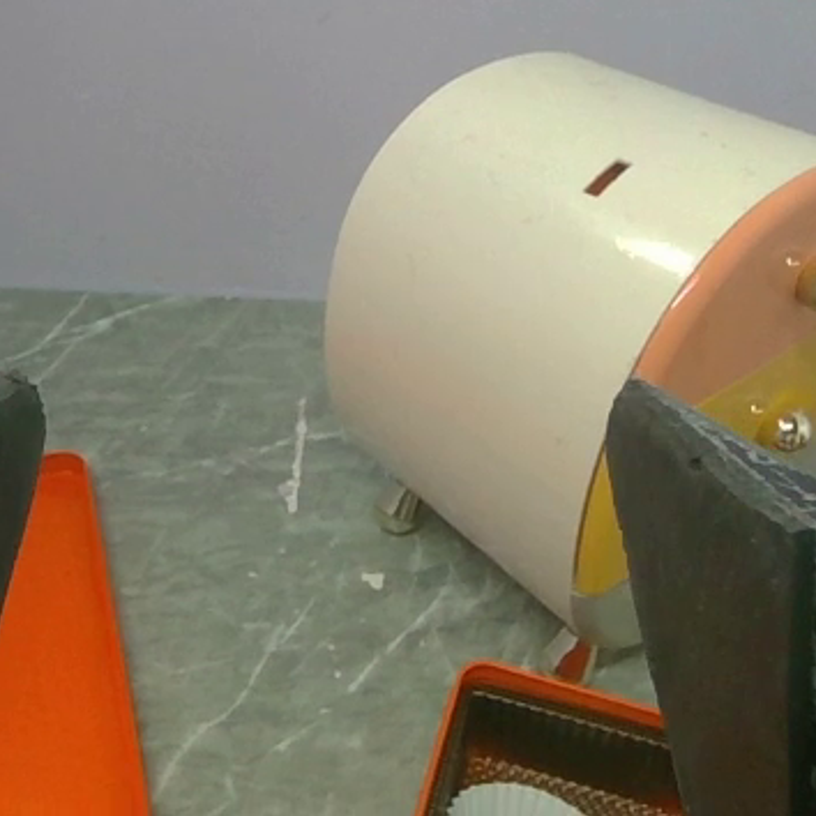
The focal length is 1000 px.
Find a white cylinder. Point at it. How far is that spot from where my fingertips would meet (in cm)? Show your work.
Where the fingertips would meet: at (320, 388), depth ≈ 14.9 cm
White cylinder: at (577, 201), depth ≈ 39.2 cm
Ahead = object depth - fingertip depth = 39.2 - 14.9 = 24.3 cm
Right of the fingertips ≈ 9.1 cm
Down from the fingertips ≈ -4.5 cm
Distance = sqrt(ahead^2 + right^2 + down^2) = sqrt(24.3^2 + 9.1^2 + (-4.5)^2) = 26.3 cm
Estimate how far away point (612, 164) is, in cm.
40.0
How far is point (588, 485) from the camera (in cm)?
36.8
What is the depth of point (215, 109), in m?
0.691
